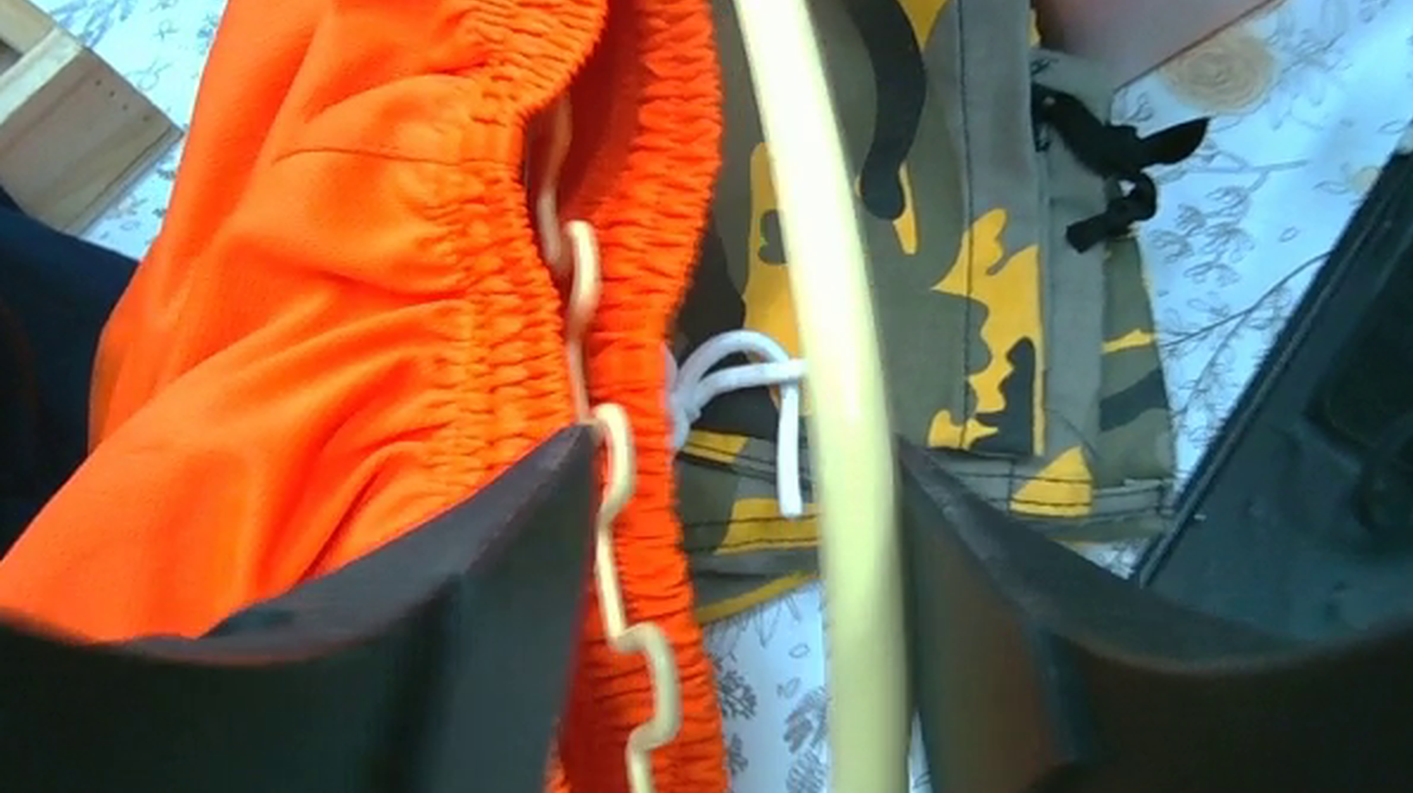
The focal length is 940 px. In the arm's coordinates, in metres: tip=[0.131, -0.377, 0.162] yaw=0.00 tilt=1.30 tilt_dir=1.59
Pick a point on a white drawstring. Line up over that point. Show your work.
White drawstring: at (699, 381)
Where the gripper would land: (757, 587)
Offset right in the picture ≈ -0.014 m
Offset up in the picture ≈ 0.048 m
Picture right, in the arm's axes = (cos(yaw), sin(yaw)) = (cos(0.00), sin(0.00)) = (1.000, 0.000)
Picture up, in the arm's axes = (-sin(yaw), cos(yaw)) = (0.000, 1.000)
Move = offset right × picture right + offset up × picture up = -0.014 × (1.000, 0.000) + 0.048 × (0.000, 1.000) = (-0.014, 0.048) m
Target = tip + move = (0.131, -0.377) + (-0.014, 0.048) = (0.117, -0.329) m
Distance to move = √((-0.014)² + 0.048²) = 0.050 m
Lined up before the move (within 0.02 m)? 0.050 ≥ 0.02, so no
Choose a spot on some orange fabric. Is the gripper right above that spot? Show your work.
Orange fabric: at (336, 345)
Where the gripper would land: (757, 587)
Offset right in the picture ≈ -0.084 m
Offset up in the picture ≈ 0.032 m
Picture right, in the arm's axes = (cos(yaw), sin(yaw)) = (cos(0.00), sin(0.00)) = (1.000, 0.000)
Picture up, in the arm's axes = (-sin(yaw), cos(yaw)) = (0.000, 1.000)
Move = offset right × picture right + offset up × picture up = -0.084 × (1.000, 0.000) + 0.032 × (0.000, 1.000) = (-0.084, 0.032) m
Target = tip + move = (0.131, -0.377) + (-0.084, 0.032) = (0.047, -0.345) m
Distance to move = √((-0.084)² + 0.032²) = 0.090 m
Lined up (within 0.02 m)? 0.090 ≥ 0.02, so no
